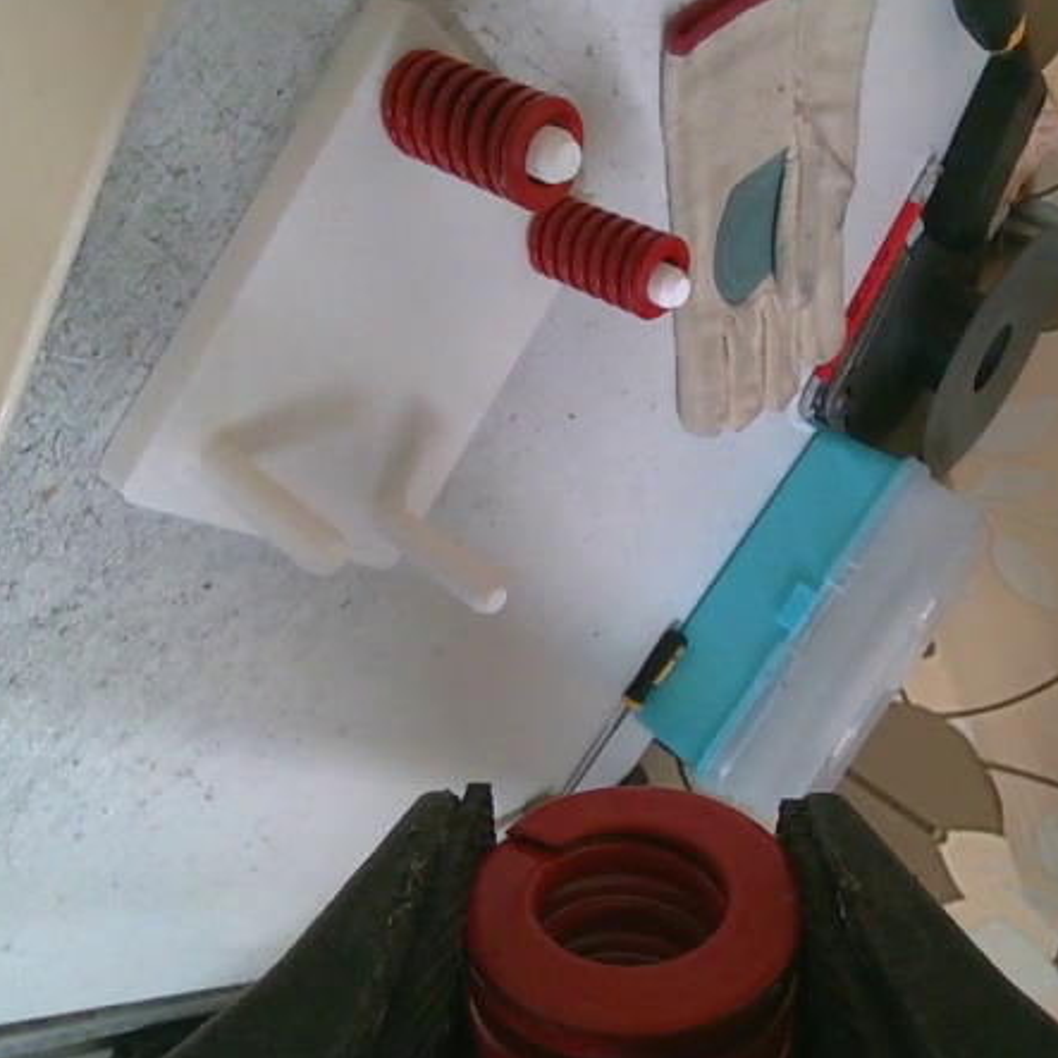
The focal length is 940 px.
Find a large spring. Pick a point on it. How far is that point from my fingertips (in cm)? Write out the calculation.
Where the fingertips would meet: at (643, 847), depth ≈ 9.5 cm
Large spring: at (629, 903), depth ≈ 9.0 cm
Ahead = object depth - fingertip depth = 9.0 - 9.5 = -0.5 cm
Right of the fingertips ≈ -0.1 cm
Down from the fingertips ≈ 0.4 cm
Total distance = sqrt(ahead^2 + right^2 + down^2) = sqrt((-0.5)^2 + (-0.1)^2 + 0.4^2) = 0.6 cm
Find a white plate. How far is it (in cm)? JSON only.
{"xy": [333, 340], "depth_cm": 28.9}
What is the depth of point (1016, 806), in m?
0.713
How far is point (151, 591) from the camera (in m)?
0.301
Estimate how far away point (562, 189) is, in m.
0.254
